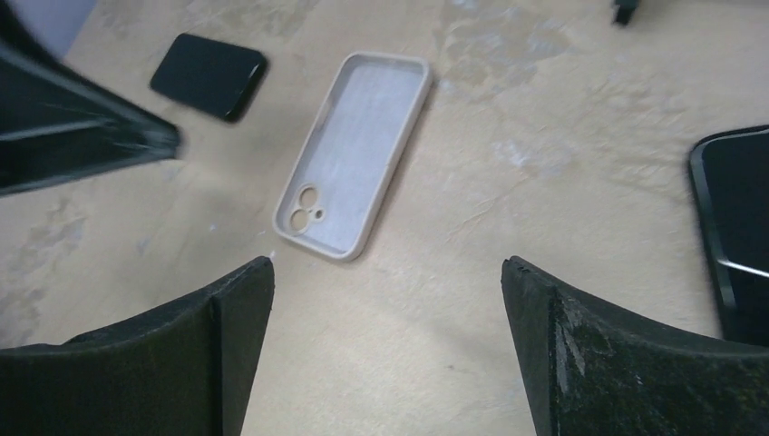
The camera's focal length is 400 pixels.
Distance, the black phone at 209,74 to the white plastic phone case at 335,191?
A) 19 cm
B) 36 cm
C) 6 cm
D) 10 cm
A
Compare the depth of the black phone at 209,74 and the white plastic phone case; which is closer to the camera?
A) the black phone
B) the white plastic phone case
B
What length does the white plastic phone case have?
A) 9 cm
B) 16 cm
B
